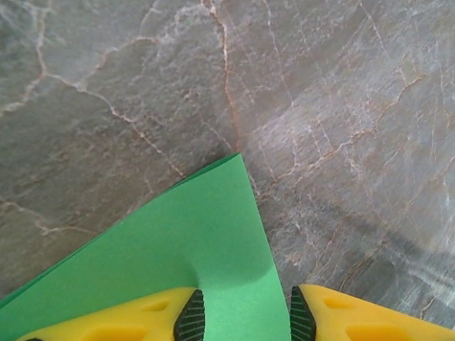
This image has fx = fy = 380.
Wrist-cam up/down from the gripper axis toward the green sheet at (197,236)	Up
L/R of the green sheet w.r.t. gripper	Left
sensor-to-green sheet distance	3 inches
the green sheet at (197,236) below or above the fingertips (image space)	Above
